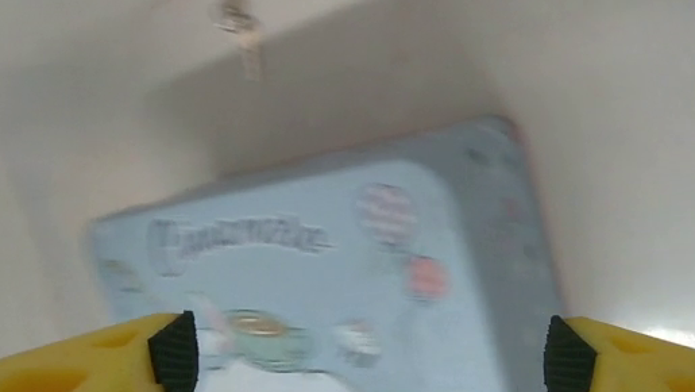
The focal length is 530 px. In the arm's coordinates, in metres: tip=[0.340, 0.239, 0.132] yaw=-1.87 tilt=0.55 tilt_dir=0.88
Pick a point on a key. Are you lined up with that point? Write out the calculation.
Key: at (234, 16)
Going straight down, the gripper lands at: (465, 242)
Offset right in the image ≈ -0.144 m
Offset up in the image ≈ 0.053 m
Image right, in the arm's axes = (cos(yaw), sin(yaw)) = (cos(-1.87), sin(-1.87)) = (-0.295, -0.956)
Image up, in the arm's axes = (-sin(yaw), cos(yaw)) = (0.956, -0.295)
Move = offset right × image right + offset up × image up = -0.144 × (-0.295, -0.956) + 0.053 × (0.956, -0.295) = (0.093, 0.122) m
New position = tip + move = (0.340, 0.239) + (0.093, 0.122) = (0.433, 0.361) m
Distance to move = √(0.093² + 0.122²) = 0.153 m
Lined up (within 0.02 m)? 0.153 ≥ 0.02, so no
